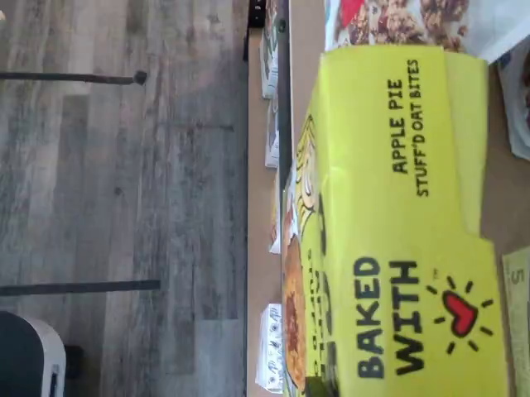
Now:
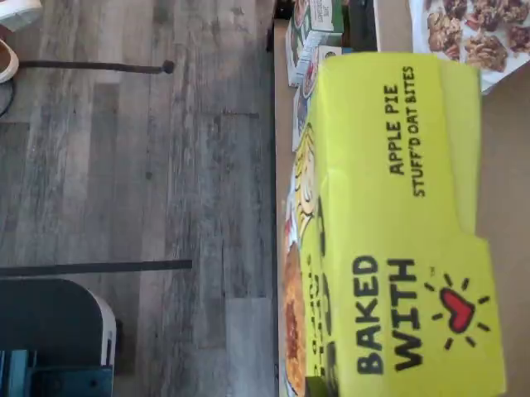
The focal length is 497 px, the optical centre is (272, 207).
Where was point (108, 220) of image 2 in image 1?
[74, 238]
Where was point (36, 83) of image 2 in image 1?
[4, 95]
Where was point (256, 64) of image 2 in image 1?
[232, 74]
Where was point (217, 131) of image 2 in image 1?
[190, 144]
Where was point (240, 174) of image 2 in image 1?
[213, 189]
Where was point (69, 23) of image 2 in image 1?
[40, 33]
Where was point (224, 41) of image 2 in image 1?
[199, 50]
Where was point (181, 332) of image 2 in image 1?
[148, 355]
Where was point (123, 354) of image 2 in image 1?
[87, 379]
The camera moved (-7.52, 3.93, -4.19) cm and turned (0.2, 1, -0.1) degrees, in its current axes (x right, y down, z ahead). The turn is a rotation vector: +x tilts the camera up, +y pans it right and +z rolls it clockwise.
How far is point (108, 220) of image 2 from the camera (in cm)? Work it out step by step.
Same point in image 1: (74, 238)
Lens distortion: small
With the camera's turn undone = (74, 238) rotated by (-0.2, -1, 0.1) degrees = (64, 240)
Shift in x = 64 - 108 = -44 px
Pixels from centre = 64 - 272 = -208 px
Depth = (focal length × move right - pixels from centre × move ahead) / shift = (497 × (-7.52) - (-208) × (-4.19)) / (-44) = (-3737.44 - 871.52) / (-44) = -4608.96 / (-44) = 104.7 cm
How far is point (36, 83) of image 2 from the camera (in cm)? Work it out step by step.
Same point in image 1: (4, 95)
Lens distortion: small
With the camera's turn undone = (4, 95) rotated by (-0.2, -1, 0.1) degrees = (-7, 95)
Shift in x = -7 - 36 = -43 px
Pixels from centre = -7 - 272 = -279 px
Depth = (focal length × move right - pixels from centre × move ahead) / shift = (497 × (-7.52) - (-279) × (-4.19)) / (-43) = (-3737.44 - 1169.01) / (-43) = -4906.45 / (-43) = 114.1 cm
